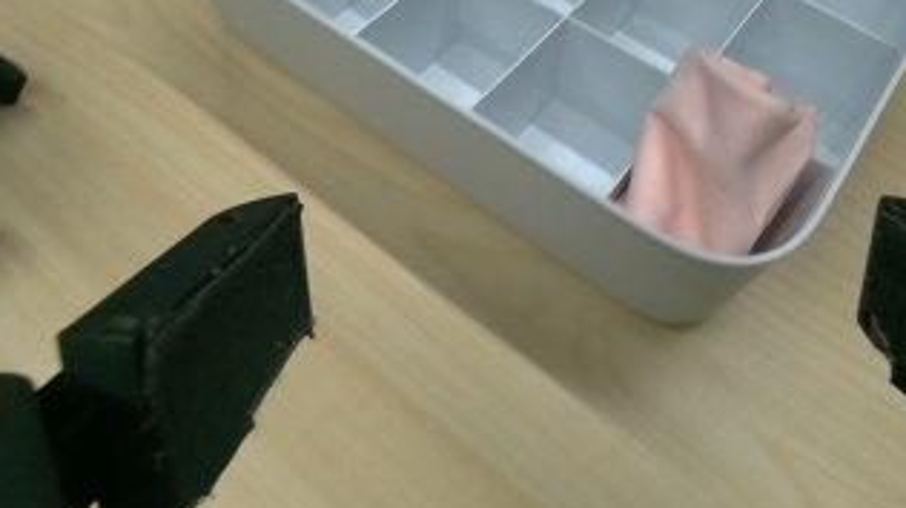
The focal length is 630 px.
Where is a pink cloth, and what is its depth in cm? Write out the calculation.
Location: (726, 139)
Opposite edges: (649, 117), (788, 193)
Size in the image = sqrt((788 - 649)**2 + (193 - 117)**2) = 158 px
Real size ~ 5.4 cm
Depth = focal length * real size / size in the image = 630 * 5.4 / 158 = 21.5 cm
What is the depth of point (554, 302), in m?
0.259
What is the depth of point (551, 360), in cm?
24.6
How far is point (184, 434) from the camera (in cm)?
6.1
